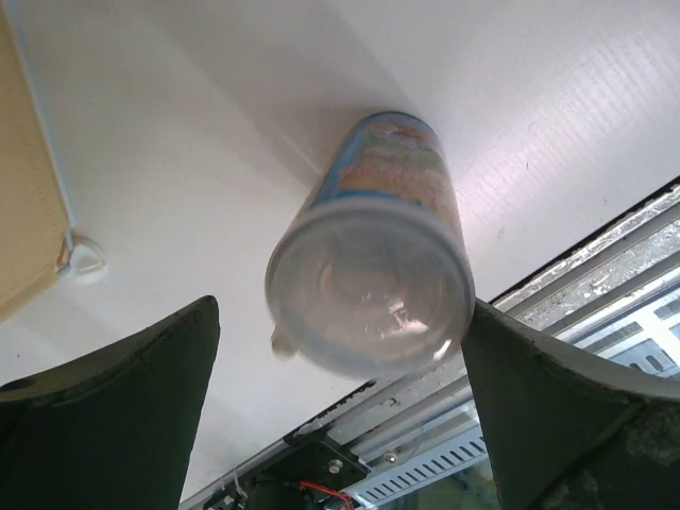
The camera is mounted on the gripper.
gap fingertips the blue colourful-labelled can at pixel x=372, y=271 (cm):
3.3
